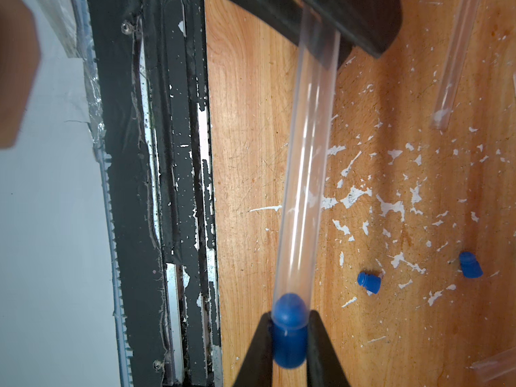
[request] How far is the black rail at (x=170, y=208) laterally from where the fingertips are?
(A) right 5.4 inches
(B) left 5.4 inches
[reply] (B)
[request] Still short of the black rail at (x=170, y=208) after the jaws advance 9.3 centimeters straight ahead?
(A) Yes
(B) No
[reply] (A)
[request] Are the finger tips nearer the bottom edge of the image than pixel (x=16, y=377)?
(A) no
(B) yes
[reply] (A)
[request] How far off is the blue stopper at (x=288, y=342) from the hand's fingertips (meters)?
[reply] 0.019 meters
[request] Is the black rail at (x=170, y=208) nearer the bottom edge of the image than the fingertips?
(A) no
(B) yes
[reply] (A)
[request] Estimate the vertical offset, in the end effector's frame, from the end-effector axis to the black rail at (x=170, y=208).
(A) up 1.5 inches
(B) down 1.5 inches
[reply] (B)
